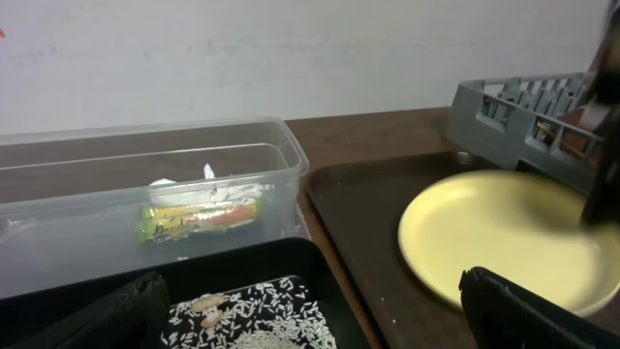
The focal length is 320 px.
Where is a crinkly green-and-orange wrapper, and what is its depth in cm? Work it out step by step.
Pixel: (170, 222)
Edges: (138, 224), (258, 214)
Size in the image = sqrt((258 - 138)**2 + (224 - 214)**2) = 120 px
Real size ~ 9.6 cm
Depth = focal length * real size / size in the image = 320 * 9.6 / 120 = 25.6 cm
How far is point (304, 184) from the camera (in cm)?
42.7
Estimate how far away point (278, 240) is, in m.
0.281
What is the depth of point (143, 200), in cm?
24.1
